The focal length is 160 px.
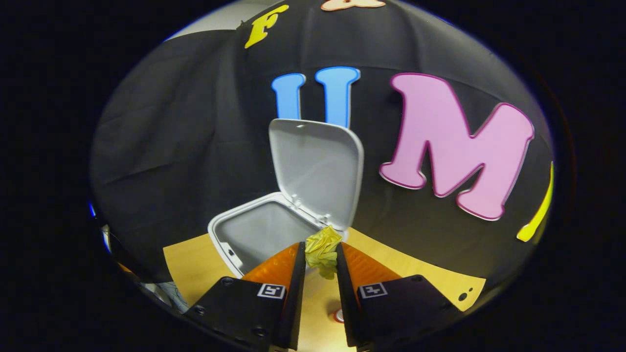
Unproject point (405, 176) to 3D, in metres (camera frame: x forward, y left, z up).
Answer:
(0.318, -0.206, 0.011)

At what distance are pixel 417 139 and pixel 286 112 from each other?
39.7 centimetres

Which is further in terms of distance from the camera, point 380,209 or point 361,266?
point 380,209

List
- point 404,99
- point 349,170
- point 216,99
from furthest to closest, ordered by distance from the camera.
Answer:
point 216,99, point 404,99, point 349,170

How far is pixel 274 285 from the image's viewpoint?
0.064 m

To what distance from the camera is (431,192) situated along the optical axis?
0.287 meters

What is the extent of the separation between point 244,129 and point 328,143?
53.7cm

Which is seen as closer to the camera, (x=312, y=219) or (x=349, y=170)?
(x=349, y=170)

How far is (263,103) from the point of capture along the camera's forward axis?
19.18 inches

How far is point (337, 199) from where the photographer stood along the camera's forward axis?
222mm

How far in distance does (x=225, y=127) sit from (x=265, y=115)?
0.231 m

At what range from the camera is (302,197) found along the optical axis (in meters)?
0.290

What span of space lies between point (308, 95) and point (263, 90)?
20.8 centimetres

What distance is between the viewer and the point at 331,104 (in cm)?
35.7

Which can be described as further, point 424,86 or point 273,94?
point 273,94

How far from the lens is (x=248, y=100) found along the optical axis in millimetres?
493

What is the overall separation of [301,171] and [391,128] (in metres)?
0.219

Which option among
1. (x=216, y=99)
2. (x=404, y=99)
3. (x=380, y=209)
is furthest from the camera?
(x=216, y=99)

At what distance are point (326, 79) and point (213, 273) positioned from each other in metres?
0.878

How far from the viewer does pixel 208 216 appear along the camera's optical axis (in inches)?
38.70

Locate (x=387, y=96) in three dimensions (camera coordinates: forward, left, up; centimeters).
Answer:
(25.8, -15.0, 20.3)

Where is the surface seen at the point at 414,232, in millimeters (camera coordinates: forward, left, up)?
(370, -293, -173)

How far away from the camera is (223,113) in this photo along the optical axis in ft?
1.770
